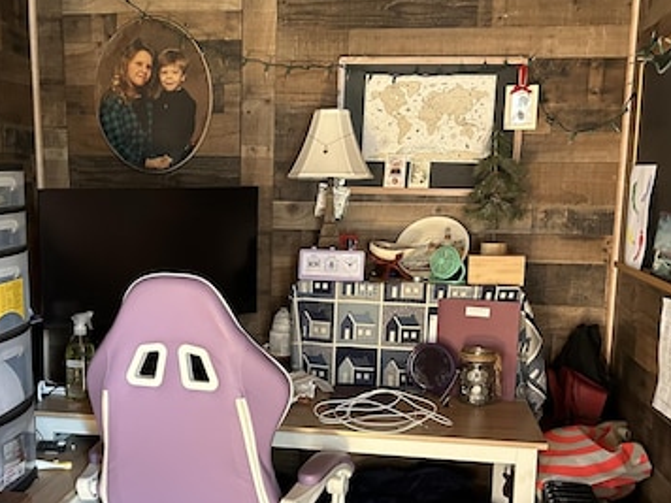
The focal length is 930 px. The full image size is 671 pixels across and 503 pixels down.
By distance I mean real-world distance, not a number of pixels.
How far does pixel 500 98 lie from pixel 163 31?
115cm

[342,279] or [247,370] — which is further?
[342,279]

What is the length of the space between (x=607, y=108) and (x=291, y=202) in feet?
3.48

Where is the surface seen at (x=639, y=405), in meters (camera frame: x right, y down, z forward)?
(0.89, 0.46, 2.82)

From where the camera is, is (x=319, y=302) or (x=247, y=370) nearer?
(x=247, y=370)

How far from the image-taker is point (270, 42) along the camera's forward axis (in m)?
3.19

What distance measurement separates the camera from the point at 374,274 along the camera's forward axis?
3092 millimetres

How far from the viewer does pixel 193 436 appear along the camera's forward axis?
6.93ft

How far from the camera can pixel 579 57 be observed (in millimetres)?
3145

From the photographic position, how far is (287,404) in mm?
2103

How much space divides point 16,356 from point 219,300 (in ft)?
2.09

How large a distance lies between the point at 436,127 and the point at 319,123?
41cm

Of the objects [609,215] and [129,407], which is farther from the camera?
[609,215]

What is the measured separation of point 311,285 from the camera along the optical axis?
2960 millimetres

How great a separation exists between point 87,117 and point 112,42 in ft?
0.89

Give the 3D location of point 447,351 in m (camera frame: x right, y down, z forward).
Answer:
(0.34, 0.30, 2.86)

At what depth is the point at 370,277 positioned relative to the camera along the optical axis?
3.05 metres

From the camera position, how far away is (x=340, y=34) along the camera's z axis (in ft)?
10.4

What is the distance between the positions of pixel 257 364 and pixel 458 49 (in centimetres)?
153

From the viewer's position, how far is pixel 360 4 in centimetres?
316

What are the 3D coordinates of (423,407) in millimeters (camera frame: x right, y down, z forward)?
(254, 456, 2728)
